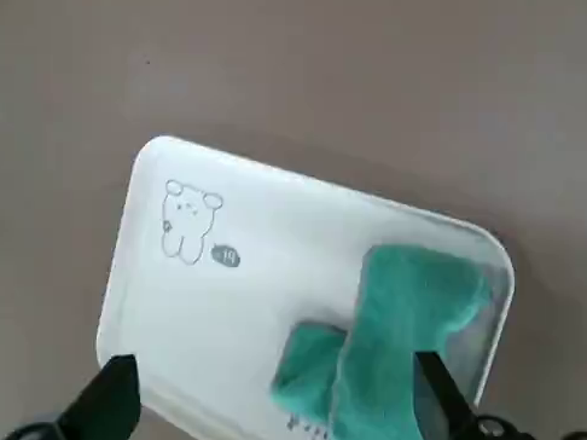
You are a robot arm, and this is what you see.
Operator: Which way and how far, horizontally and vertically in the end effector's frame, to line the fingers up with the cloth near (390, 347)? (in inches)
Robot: 2.3 right and 2.2 down
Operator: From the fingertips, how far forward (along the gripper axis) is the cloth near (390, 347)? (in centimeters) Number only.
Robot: 12.3
